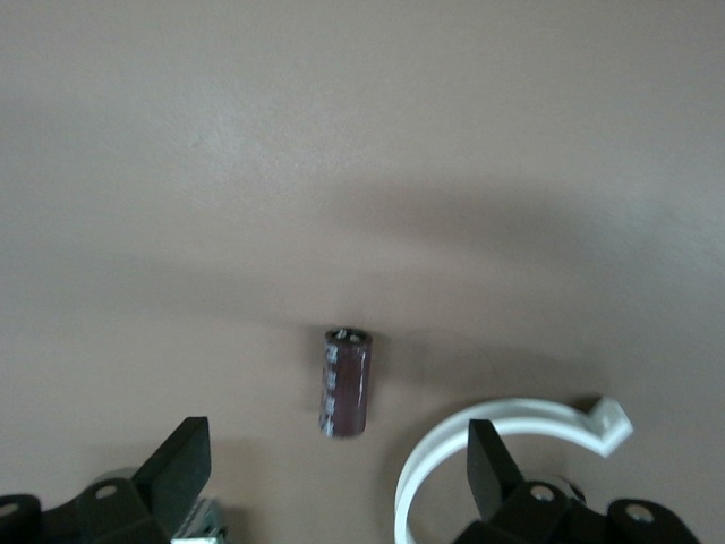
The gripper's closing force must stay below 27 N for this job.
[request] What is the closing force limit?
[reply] The closing force must stay below 27 N.
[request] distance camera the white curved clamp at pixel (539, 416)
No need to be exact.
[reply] 268 millimeters
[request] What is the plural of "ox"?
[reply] Oxen
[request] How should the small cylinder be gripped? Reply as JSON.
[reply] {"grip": "close gently on opposite sides of its body", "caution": "avoid crushing it or letting it roll"}
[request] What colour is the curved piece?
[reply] The curved piece is white.
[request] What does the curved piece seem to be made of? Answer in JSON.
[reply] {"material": "plastic"}
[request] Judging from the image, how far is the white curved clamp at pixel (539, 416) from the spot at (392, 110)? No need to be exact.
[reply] 203 millimeters
